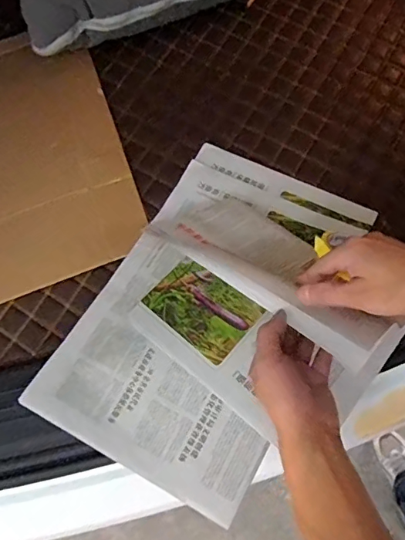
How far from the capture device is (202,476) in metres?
0.53

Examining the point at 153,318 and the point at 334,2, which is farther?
the point at 334,2

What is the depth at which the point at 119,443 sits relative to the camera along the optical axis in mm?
550

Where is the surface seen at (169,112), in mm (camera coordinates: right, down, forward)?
(-49, -243, 741)

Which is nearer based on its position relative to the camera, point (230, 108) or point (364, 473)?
point (230, 108)

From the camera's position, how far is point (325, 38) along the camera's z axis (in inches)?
29.39

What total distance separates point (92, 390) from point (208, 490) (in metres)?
0.17

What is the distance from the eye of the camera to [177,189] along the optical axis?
0.68 metres

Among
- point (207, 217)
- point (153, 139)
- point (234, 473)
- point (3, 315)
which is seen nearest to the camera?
point (234, 473)

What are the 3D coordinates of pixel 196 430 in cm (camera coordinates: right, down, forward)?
(-0.6, 18.2, 54.5)

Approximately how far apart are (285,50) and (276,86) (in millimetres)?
75

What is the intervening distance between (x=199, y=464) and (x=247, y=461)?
0.05m

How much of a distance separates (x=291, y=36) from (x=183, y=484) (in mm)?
677

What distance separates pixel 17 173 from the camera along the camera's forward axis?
0.72m

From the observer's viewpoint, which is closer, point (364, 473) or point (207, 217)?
point (207, 217)

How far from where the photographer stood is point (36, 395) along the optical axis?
57.5cm

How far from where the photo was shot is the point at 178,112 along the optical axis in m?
0.74

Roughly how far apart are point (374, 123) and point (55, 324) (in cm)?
53.0

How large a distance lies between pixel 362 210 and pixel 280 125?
0.608ft

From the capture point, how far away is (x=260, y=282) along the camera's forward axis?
1.524 feet

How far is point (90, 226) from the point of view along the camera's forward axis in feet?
2.23

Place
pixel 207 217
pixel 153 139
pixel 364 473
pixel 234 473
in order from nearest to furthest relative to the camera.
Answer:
pixel 234 473 → pixel 207 217 → pixel 153 139 → pixel 364 473

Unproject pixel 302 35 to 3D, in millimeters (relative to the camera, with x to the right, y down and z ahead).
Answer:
(162, -380, 755)
